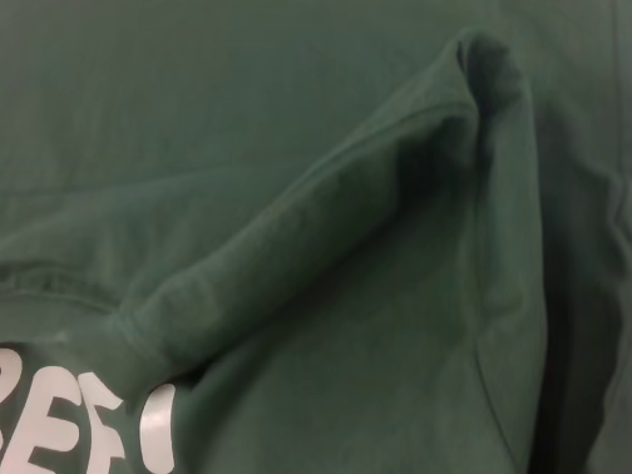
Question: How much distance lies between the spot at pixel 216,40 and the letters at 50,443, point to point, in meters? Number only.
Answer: 0.212

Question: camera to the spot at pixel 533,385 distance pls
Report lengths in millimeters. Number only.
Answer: 242

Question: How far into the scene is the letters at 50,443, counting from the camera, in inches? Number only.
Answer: 12.5

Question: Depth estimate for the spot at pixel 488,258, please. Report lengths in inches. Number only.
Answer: 10.6

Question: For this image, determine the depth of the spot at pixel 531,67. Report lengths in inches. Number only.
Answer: 12.0

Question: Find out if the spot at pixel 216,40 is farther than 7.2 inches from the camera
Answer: yep

